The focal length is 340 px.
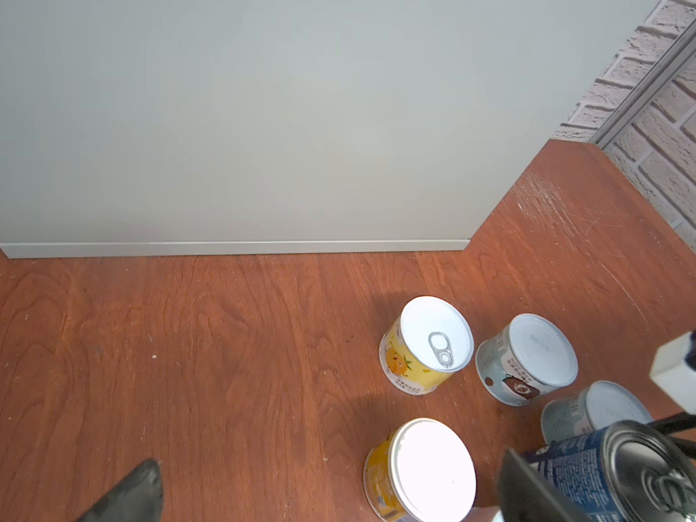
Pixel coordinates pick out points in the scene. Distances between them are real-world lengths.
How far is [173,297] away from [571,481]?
0.380 metres

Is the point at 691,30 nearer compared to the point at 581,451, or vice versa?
the point at 581,451

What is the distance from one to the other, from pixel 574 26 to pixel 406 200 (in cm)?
19.0

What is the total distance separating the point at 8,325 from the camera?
0.287m

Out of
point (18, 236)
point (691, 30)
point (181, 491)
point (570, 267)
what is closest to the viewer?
point (181, 491)

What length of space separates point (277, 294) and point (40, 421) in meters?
0.223

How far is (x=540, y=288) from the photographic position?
502 millimetres

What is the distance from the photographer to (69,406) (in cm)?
26.7

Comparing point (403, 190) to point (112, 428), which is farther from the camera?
point (403, 190)

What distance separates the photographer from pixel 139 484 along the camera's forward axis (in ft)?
0.256

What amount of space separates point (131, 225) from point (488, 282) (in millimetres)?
437

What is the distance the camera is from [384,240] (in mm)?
443

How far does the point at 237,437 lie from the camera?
11.34 inches

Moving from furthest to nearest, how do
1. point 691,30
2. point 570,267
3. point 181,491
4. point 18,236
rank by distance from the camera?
point 691,30, point 570,267, point 18,236, point 181,491

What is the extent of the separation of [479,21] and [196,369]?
0.353 meters

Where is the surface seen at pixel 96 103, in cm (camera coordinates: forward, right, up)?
(23.8, -17.8, 10.4)

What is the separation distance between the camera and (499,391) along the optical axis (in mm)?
371

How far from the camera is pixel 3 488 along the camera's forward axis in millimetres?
227

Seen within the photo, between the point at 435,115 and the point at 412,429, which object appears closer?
the point at 412,429

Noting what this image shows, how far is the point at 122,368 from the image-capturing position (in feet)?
0.964

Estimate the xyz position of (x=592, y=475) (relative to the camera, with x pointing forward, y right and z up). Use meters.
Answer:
(0.248, 0.175, -0.144)

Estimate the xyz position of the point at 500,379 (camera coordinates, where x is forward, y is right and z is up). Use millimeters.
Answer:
(364, 160, -118)

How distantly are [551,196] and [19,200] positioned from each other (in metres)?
0.755
